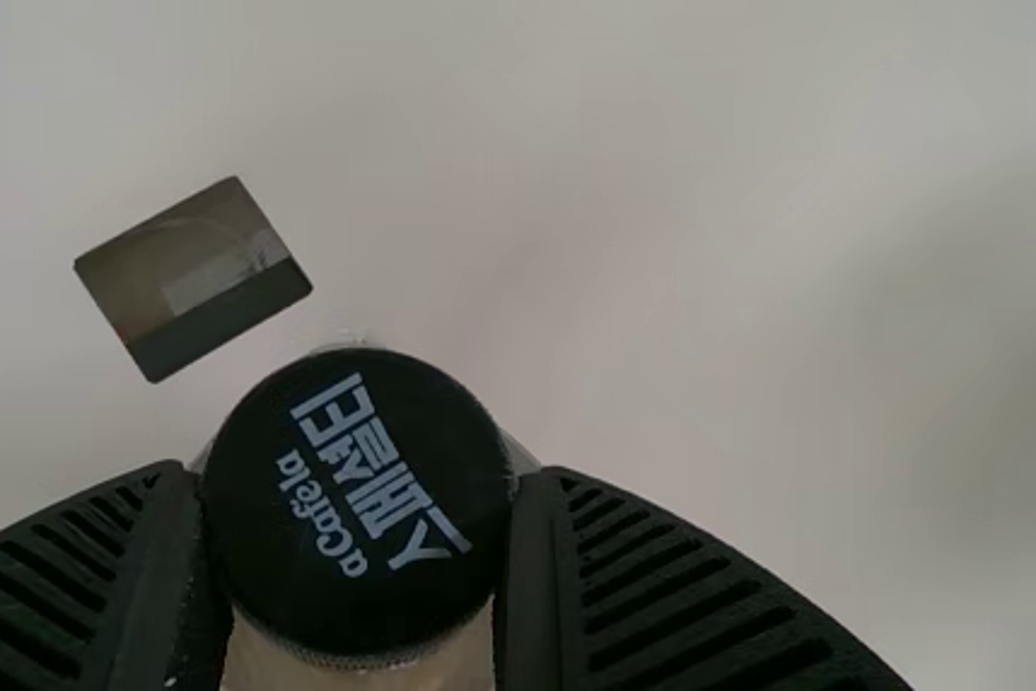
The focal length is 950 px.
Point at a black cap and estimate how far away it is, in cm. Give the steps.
Position in the image: (358, 472)
Endpoints: (358, 349), (358, 663)
Apparent size = 663 − 349 = 314 px
Physical size ≈ 4.0 cm
Depth = focal length × physical size ÷ apparent size = 950 × 4.0 ÷ 314 = 12.1 cm
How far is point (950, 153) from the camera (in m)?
0.35
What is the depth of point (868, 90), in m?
0.35
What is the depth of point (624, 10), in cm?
35.5
